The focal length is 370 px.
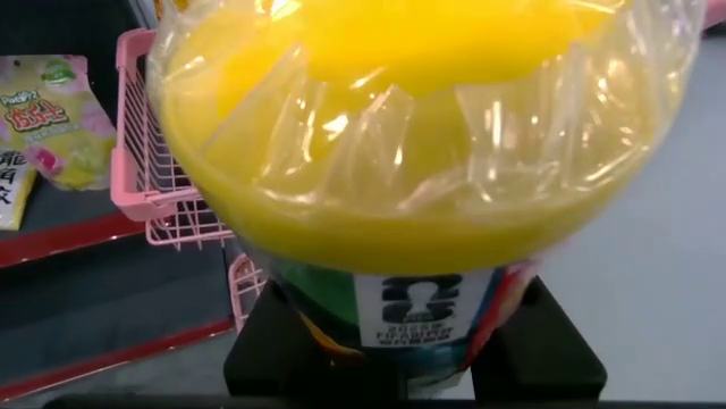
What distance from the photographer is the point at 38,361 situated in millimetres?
826

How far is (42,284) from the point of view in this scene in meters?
0.904

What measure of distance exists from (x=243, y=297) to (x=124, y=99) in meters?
0.624

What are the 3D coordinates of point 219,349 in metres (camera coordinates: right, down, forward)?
(-0.365, 0.374, 0.967)

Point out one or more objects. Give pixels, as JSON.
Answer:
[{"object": "yellow-lidded canister", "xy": [420, 125]}, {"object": "pink cart", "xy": [136, 199]}]

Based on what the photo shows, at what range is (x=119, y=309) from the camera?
0.888 metres

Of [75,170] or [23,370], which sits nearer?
[75,170]

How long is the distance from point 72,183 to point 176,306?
0.421m

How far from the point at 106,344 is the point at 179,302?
0.566ft

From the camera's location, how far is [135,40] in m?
0.493

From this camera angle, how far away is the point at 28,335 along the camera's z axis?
0.849 metres

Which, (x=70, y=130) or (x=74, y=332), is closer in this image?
(x=70, y=130)

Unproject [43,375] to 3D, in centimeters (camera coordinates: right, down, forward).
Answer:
(-69.4, 37.3, 82.1)

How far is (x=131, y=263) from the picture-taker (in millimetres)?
944

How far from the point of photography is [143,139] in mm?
425

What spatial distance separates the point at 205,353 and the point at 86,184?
21.90 inches

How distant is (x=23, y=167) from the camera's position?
1.950 ft

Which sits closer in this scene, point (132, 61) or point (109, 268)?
point (132, 61)
